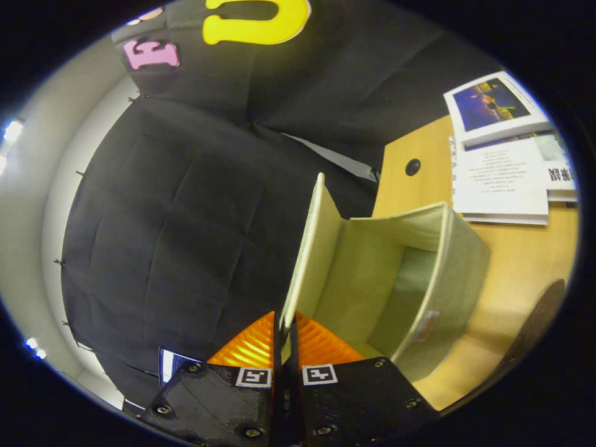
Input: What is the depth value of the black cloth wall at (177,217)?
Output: 76.9cm.
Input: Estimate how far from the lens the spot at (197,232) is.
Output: 78.5cm.
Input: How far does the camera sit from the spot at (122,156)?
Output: 71.1cm.
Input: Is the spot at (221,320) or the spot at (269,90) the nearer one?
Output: The spot at (269,90).
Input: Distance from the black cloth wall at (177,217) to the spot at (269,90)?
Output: 69.5cm.
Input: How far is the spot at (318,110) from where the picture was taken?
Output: 62.0cm.
